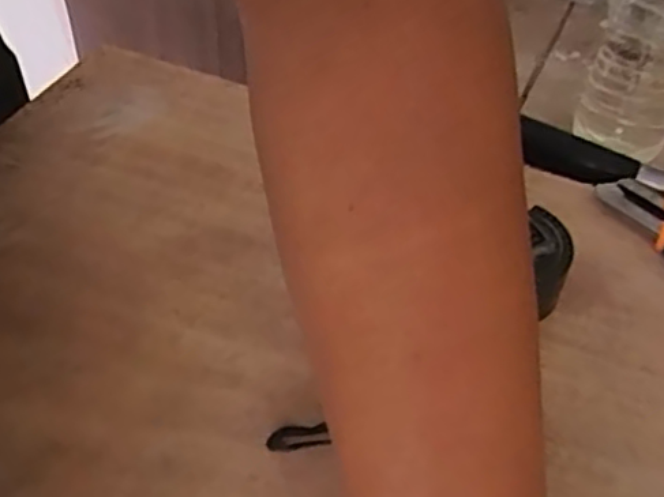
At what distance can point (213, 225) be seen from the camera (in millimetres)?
410

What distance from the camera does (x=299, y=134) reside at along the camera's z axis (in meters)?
0.235

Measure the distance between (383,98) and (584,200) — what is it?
0.238 m

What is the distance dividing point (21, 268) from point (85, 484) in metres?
0.125

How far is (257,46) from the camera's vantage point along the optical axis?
249 mm

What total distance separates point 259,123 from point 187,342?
0.463 feet

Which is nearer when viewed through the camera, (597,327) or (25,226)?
(597,327)

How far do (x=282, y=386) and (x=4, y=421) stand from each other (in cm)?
11.8

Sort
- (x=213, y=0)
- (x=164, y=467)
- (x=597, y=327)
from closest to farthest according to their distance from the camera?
(x=164, y=467)
(x=597, y=327)
(x=213, y=0)

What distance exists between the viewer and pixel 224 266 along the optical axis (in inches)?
15.36

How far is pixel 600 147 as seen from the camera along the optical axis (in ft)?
1.465

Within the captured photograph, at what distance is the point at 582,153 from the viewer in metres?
0.450

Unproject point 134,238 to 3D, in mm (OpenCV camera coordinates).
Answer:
(-102, -5, 402)

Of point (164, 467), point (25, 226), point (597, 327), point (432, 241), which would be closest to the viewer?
point (432, 241)

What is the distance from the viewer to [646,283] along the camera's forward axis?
1.264 feet

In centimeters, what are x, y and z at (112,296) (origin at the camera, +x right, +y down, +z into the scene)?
(-10.6, 2.3, 37.4)

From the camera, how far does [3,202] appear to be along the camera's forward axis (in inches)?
16.50

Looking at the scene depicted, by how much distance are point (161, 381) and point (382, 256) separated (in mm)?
162

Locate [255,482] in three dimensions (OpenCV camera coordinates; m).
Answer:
(-0.031, 0.094, 0.312)

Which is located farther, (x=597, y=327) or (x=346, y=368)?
(x=597, y=327)

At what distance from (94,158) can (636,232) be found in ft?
0.995

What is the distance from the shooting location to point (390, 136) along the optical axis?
221 millimetres
